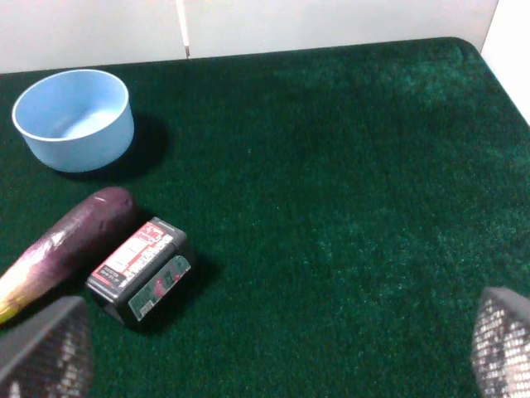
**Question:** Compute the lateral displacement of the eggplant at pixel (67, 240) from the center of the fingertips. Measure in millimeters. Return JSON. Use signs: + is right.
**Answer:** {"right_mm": -166}

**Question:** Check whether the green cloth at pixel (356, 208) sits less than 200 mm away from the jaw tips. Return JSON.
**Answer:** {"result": false}

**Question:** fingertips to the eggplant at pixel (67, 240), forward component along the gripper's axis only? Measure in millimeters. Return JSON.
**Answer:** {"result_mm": 276}

